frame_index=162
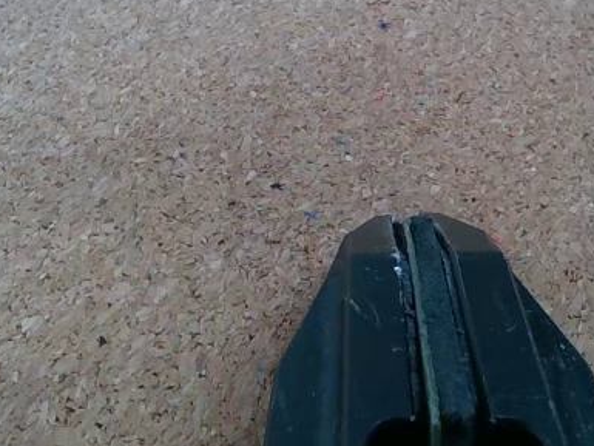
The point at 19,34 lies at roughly 163 mm from the camera.
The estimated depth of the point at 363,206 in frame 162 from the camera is 116 mm.
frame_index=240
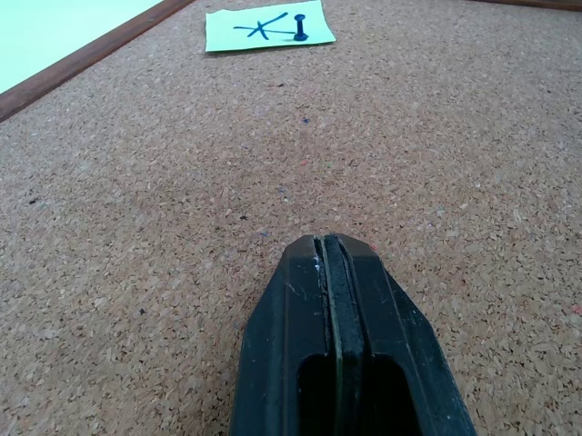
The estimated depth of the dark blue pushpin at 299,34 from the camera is 209 mm.
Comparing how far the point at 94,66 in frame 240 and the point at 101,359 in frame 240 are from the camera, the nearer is the point at 101,359 in frame 240.
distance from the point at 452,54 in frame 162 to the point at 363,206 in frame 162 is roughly 51 mm
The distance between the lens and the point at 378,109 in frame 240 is 157 mm.
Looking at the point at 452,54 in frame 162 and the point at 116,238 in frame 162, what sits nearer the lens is the point at 116,238 in frame 162.
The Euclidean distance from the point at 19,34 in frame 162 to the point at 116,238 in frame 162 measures 80 mm.
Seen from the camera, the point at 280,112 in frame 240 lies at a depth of 159 mm.
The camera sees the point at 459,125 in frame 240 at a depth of 148 mm.
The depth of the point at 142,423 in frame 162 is 95 mm.
